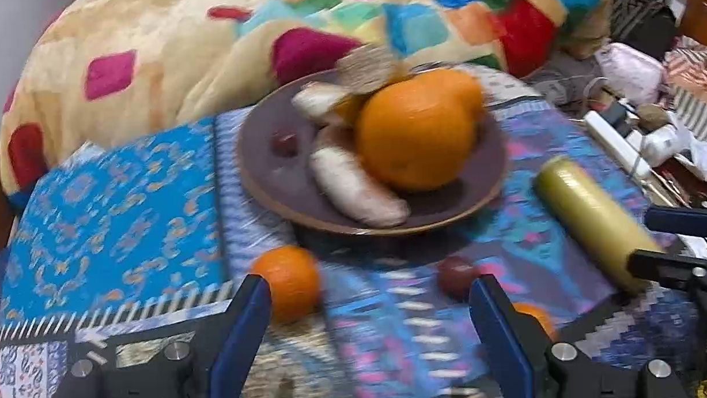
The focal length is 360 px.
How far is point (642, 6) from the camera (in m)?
0.760
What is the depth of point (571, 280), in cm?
18.7
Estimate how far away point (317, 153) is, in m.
0.210
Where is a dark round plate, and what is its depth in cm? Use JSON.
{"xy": [279, 183], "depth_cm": 22.2}
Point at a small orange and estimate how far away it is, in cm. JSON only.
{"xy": [288, 269], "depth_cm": 16.0}
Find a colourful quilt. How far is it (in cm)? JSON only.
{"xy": [144, 55], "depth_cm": 42.7}
